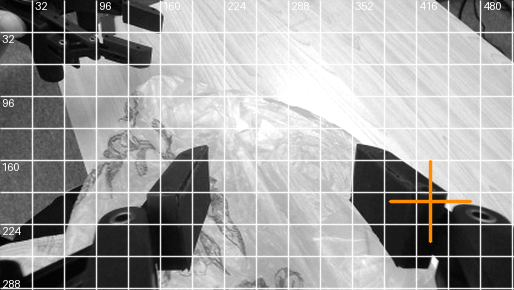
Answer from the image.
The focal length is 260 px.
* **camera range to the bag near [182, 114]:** 15 centimetres
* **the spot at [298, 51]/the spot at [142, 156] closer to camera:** the spot at [142, 156]
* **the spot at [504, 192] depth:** 31 centimetres
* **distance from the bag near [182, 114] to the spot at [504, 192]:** 38 centimetres
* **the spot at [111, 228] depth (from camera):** 6 centimetres
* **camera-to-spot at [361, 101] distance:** 36 centimetres
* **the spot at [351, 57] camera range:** 40 centimetres
